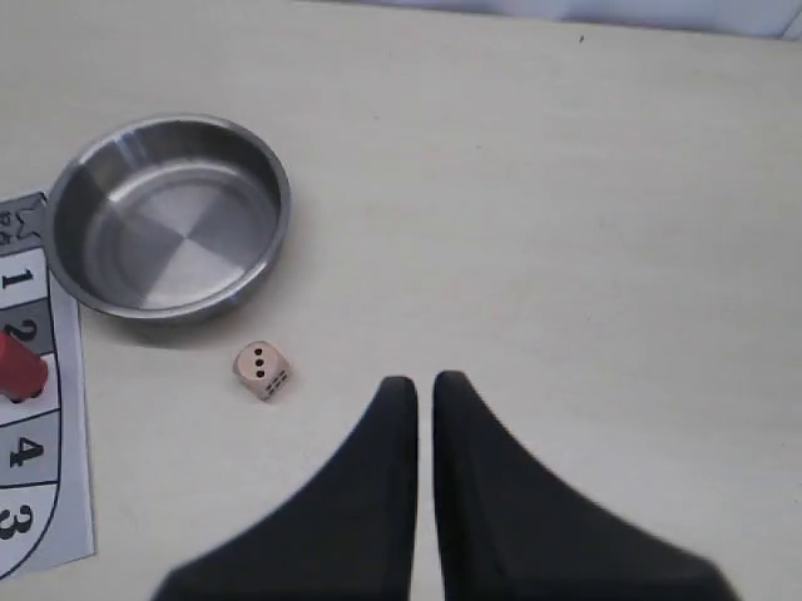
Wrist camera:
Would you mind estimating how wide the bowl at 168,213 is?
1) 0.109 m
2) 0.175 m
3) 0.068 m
2) 0.175 m
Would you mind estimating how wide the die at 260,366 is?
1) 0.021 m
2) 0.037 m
2) 0.037 m
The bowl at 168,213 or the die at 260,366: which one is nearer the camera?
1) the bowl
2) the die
2) the die
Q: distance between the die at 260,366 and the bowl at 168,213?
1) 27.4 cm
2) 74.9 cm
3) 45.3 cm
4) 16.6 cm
4) 16.6 cm
